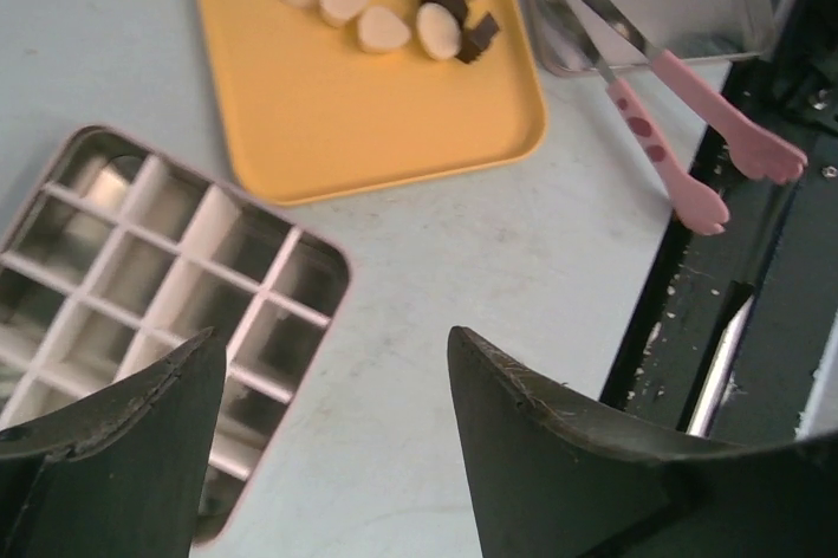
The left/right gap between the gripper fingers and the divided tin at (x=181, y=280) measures 0.09 m to the left.
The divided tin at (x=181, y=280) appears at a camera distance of 0.29 m.
